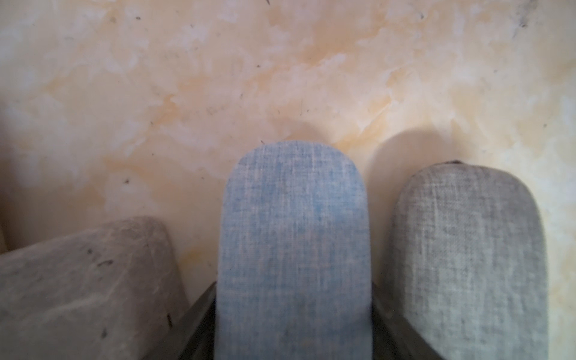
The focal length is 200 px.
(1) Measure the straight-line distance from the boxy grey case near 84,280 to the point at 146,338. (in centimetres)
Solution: approx. 2.8 centimetres
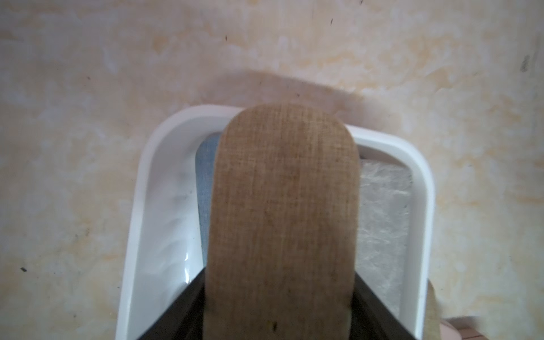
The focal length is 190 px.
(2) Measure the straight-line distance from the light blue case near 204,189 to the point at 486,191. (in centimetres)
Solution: approx. 37.9 centimetres
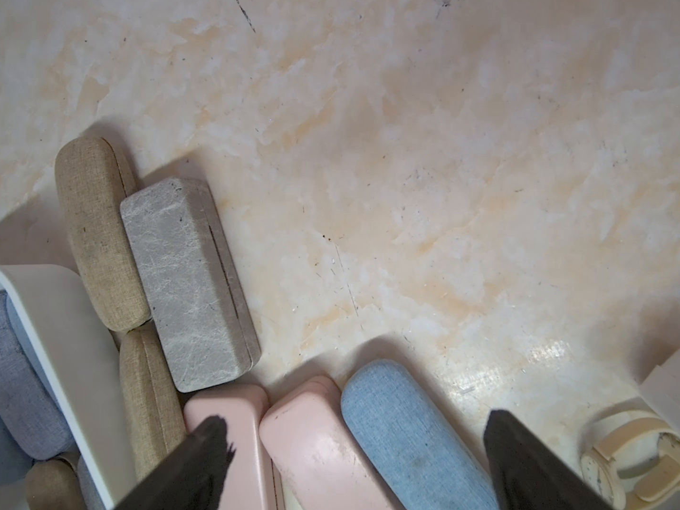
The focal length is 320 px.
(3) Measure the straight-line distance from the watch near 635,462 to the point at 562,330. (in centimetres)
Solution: approx. 10.3 centimetres
